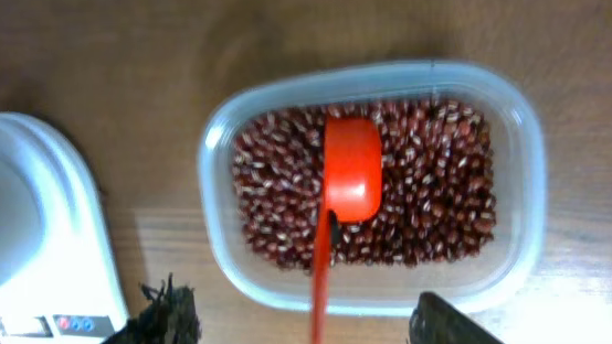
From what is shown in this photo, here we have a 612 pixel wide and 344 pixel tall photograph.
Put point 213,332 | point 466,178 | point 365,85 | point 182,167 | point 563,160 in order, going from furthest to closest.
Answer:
point 213,332 → point 182,167 → point 563,160 → point 466,178 → point 365,85

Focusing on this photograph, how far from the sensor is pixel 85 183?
0.933 ft

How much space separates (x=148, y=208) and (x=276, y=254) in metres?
0.144

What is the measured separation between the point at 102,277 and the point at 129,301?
39mm

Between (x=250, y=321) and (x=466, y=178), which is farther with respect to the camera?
(x=250, y=321)

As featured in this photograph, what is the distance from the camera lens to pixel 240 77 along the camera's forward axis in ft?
0.829

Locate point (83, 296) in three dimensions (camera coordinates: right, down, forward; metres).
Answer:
(-0.188, 0.105, 0.300)

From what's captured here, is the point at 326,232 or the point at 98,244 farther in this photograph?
the point at 98,244

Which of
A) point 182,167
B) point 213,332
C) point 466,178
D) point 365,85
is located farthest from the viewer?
point 213,332

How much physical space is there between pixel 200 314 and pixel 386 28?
262 mm

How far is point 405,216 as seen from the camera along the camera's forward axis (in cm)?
19.6

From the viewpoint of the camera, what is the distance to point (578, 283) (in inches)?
8.56

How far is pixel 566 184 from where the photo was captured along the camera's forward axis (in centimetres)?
21.0

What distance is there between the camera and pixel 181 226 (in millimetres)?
287

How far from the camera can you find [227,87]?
257mm

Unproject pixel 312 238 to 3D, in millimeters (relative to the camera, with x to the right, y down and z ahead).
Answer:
(3, 37, 199)

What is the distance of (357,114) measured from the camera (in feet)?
0.618

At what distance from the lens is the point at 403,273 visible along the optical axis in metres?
0.193

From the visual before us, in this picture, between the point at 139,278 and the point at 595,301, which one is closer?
the point at 595,301

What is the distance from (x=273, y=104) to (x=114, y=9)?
0.184m

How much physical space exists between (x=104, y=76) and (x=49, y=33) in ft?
0.202

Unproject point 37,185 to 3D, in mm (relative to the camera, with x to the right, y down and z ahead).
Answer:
(-201, 10, 267)

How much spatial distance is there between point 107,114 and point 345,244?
8.61 inches
